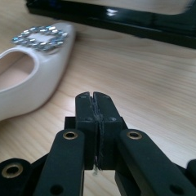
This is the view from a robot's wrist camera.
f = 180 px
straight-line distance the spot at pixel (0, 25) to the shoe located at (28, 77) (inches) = 8
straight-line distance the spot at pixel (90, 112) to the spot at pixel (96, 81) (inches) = 4
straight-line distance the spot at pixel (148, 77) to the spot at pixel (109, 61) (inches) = 2
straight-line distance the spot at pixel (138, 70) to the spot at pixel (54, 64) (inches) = 3
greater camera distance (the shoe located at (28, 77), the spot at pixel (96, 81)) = spot at pixel (96, 81)
